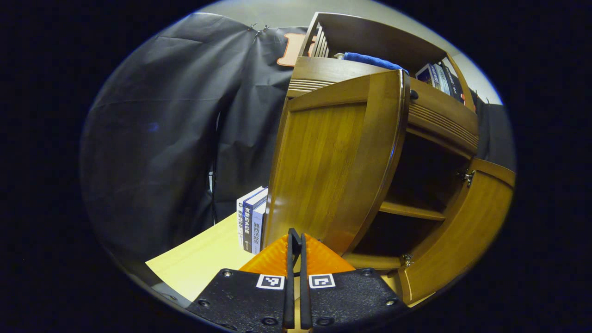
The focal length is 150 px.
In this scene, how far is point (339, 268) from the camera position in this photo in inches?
2.94

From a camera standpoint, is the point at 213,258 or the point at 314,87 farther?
the point at 213,258

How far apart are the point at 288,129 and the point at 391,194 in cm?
38.4

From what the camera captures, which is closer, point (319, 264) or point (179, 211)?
point (319, 264)

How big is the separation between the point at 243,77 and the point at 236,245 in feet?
2.833

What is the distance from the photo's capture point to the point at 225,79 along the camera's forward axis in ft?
1.697

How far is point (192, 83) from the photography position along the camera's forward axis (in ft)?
1.309

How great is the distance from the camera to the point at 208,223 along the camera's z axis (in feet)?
2.323

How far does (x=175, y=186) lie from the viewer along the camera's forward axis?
0.471 meters

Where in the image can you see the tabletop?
[208,254]

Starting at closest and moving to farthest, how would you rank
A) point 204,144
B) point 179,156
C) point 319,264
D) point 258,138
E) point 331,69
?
point 319,264
point 331,69
point 179,156
point 204,144
point 258,138

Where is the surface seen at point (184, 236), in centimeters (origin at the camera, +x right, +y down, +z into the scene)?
(-61.2, 41.6, 55.3)

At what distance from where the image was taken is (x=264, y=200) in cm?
45.9

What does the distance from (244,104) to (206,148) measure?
0.297 metres

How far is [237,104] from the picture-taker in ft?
1.996

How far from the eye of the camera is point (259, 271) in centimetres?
7.0

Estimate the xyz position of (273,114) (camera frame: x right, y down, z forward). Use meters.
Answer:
(-0.110, -0.297, 0.654)

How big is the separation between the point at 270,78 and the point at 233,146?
1.401 feet
